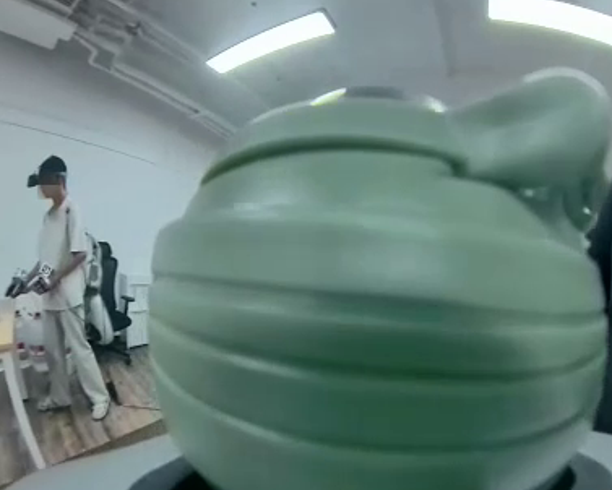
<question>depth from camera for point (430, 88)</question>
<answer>272 cm</answer>
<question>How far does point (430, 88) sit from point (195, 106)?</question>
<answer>280 cm</answer>
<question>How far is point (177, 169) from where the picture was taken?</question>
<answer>335 cm</answer>
